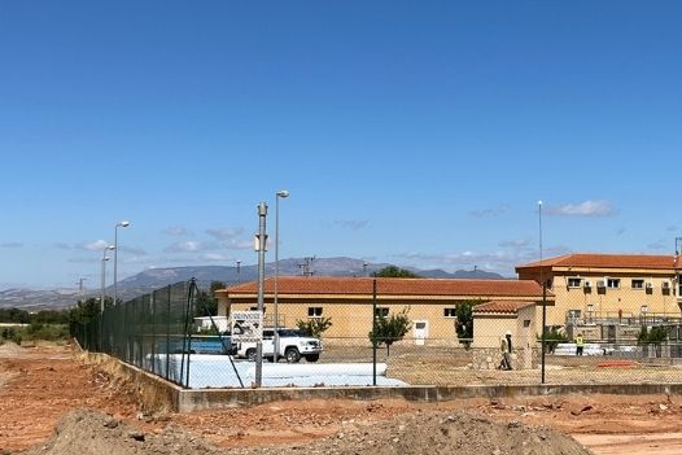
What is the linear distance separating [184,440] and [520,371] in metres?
26.1

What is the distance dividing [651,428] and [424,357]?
2747cm

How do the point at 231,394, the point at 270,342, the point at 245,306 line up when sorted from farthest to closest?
the point at 245,306 → the point at 270,342 → the point at 231,394

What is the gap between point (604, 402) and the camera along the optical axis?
80.7 feet

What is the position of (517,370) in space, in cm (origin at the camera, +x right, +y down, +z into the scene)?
(561, 452, 3719)

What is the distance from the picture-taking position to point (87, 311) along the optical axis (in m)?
75.1

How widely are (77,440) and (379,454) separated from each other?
303 cm

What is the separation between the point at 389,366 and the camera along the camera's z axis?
3864 centimetres

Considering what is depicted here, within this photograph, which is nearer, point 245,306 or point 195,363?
point 195,363

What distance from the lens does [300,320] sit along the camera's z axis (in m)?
69.8

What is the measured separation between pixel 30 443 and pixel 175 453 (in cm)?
991

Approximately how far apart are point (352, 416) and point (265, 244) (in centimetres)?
410

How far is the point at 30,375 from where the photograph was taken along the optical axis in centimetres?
4523

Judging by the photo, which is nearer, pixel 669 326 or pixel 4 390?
pixel 4 390

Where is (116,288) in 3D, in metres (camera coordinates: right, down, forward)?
(-12.47, 3.41, 67.15)

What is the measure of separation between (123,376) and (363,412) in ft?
41.9

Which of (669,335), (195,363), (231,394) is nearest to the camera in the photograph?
(231,394)

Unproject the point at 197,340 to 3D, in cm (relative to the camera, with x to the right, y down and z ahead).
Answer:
(-376, 299, 3172)

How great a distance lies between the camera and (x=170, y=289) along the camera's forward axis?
1036 inches

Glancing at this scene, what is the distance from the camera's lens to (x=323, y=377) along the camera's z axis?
3134 cm

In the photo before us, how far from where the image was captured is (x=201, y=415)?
21.9 meters

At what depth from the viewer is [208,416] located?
2172cm

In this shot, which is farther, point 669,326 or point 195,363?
point 669,326
